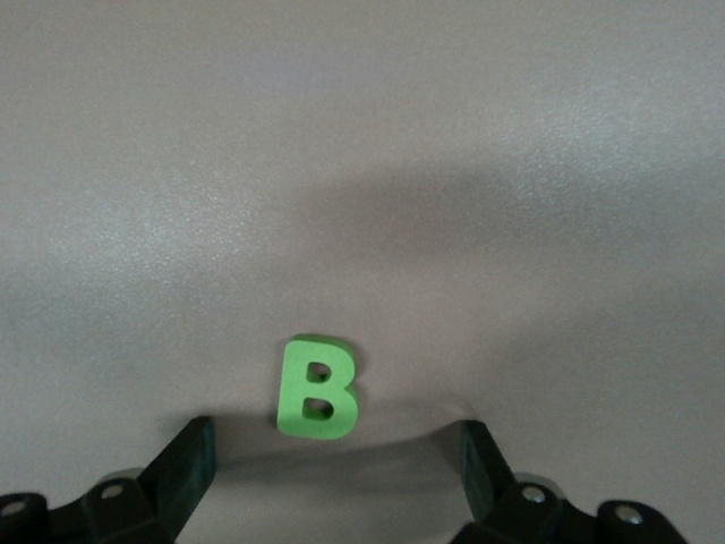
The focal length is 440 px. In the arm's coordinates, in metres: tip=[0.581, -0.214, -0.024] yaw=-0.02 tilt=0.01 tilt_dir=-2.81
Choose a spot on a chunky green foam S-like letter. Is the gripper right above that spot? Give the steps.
Chunky green foam S-like letter: pixel (318, 401)
Going straight down, the gripper lands at: (338, 443)
Error right in the image ≈ -0.004 m
Error up in the image ≈ 0.025 m
Image right, in the arm's axes = (cos(yaw), sin(yaw)) = (cos(-0.02), sin(-0.02)) = (1.000, -0.020)
Image up, in the arm's axes = (-sin(yaw), cos(yaw)) = (0.020, 1.000)
Move = error right × image right + error up × image up = -0.004 × (1.000, -0.020) + 0.025 × (0.020, 1.000) = (-0.004, 0.025) m
Target = tip + move = (0.581, -0.214) + (-0.004, 0.025) = (0.577, -0.189) m
Length of the move = √((-0.004)² + 0.025²) = 0.025 m
Lined up (within 0.02 m)? 0.025 ≥ 0.02, so no
